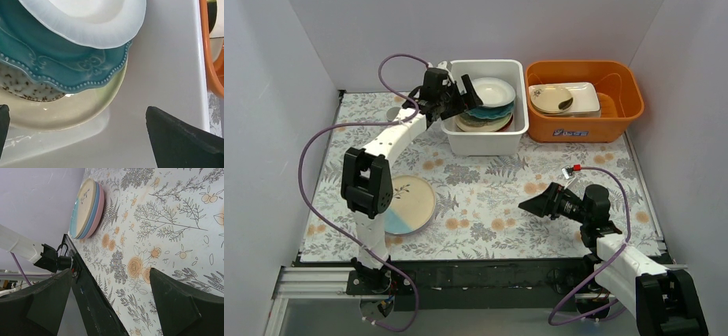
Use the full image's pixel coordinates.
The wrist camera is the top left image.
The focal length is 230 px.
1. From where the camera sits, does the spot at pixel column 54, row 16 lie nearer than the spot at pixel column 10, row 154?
yes
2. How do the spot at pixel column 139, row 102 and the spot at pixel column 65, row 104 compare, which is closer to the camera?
the spot at pixel column 65, row 104
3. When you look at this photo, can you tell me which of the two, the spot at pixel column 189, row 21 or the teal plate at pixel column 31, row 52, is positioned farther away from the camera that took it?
the spot at pixel column 189, row 21
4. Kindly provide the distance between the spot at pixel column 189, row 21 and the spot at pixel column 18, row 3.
0.182 metres
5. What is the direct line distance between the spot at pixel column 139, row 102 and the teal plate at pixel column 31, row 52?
0.170 metres
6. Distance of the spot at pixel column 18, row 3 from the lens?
0.205 metres
